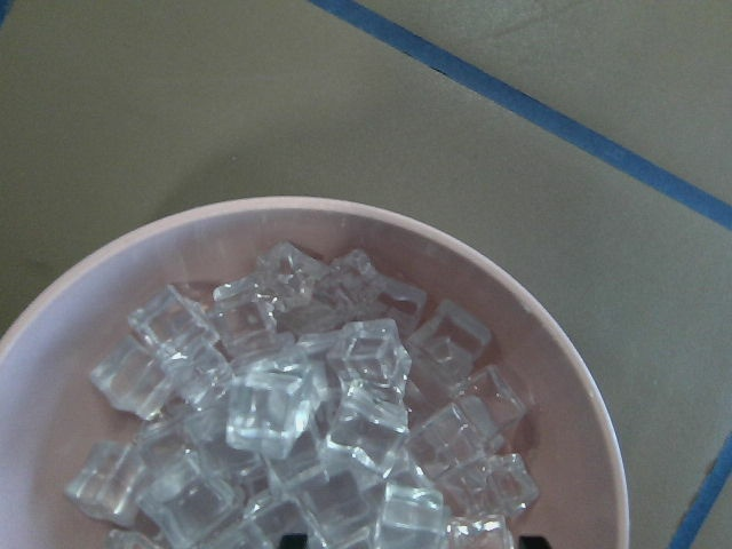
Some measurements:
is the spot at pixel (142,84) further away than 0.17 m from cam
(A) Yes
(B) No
(A)
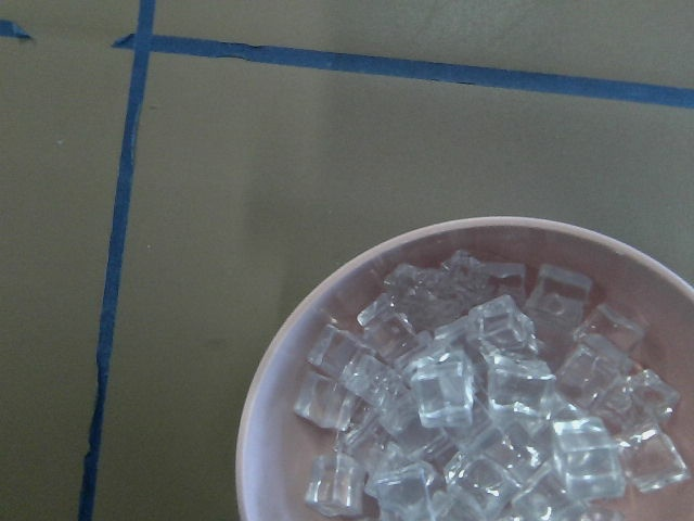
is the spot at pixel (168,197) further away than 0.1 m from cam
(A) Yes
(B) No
(A)
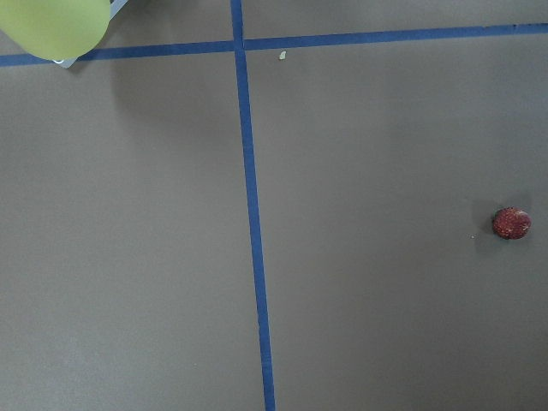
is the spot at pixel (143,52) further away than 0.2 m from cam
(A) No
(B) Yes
(B)
